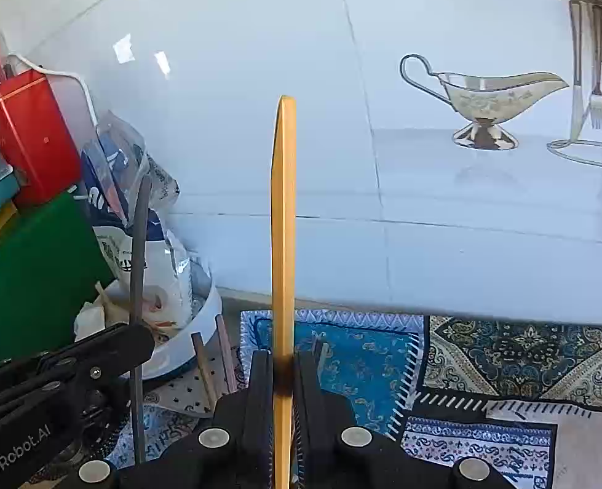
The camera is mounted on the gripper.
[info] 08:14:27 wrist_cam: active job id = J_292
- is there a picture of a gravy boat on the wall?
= yes, there's a silvery gravy boat pictured on the wall.
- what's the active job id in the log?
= it's J_292
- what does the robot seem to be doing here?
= it seems to be holding up a long wooden utensil or stick.
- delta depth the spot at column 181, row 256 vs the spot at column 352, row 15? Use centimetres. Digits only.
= 12.9
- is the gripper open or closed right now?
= it's closed around something.
